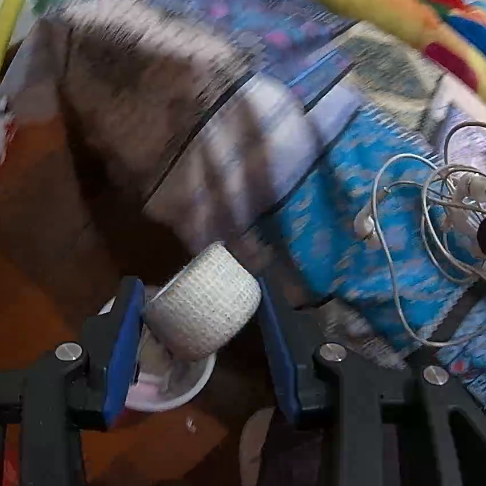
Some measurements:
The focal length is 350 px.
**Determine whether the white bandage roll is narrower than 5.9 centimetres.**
Yes

